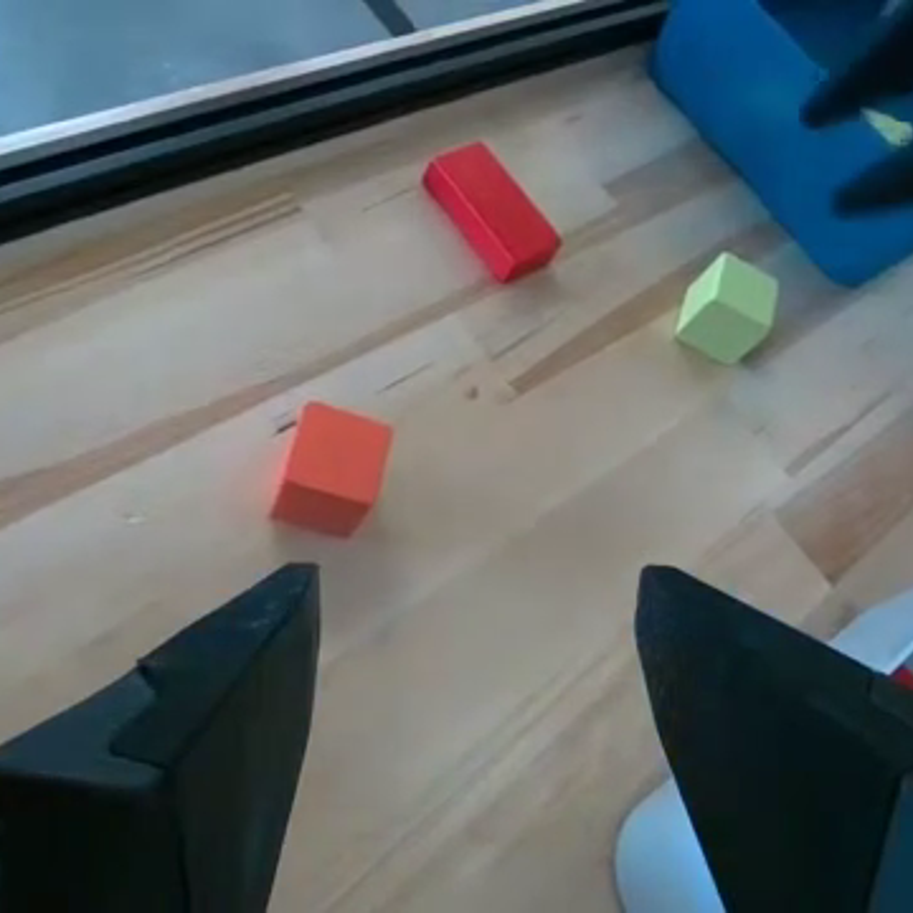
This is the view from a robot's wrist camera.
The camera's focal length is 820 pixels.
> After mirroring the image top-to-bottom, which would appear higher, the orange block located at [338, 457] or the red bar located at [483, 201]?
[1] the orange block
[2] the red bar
1
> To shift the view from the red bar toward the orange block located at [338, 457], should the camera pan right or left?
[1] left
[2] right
1
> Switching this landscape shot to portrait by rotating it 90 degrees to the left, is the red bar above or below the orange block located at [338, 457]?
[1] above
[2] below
1
